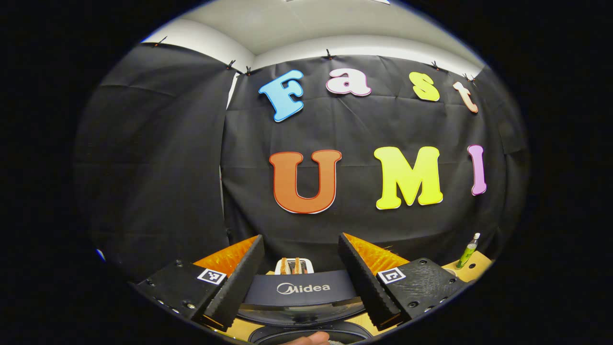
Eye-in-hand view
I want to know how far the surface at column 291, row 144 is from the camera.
about 64.4 cm

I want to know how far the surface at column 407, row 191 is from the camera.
about 52.0 cm

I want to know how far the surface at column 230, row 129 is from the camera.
about 71.2 cm

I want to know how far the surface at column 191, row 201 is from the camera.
about 53.4 cm

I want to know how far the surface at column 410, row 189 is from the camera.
about 51.8 cm

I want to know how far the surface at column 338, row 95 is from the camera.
about 62.8 cm

